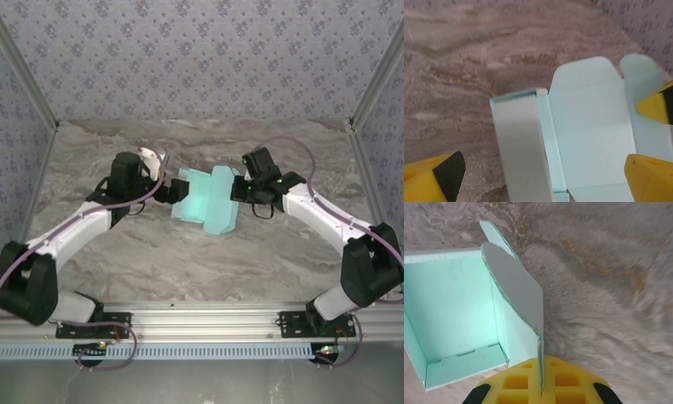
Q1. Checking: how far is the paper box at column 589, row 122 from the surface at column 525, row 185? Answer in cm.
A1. 11.6 cm

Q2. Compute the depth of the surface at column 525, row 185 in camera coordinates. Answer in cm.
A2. 14.4 cm

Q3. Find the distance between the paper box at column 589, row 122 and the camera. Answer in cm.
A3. 21.7 cm

